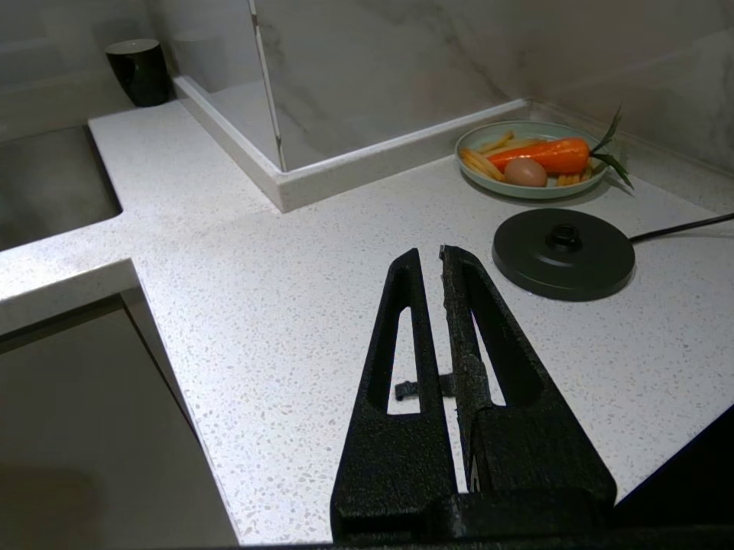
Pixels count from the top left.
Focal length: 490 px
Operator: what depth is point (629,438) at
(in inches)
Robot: Close to 13 inches.
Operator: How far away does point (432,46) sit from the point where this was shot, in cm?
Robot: Point (432,46) sits about 61 centimetres away.
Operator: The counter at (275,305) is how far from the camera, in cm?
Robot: Maybe 48 centimetres.
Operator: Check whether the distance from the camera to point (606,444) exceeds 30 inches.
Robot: No
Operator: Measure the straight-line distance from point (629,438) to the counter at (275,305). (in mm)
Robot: Roughly 323 millimetres in a straight line.
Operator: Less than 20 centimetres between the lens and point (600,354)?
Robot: No
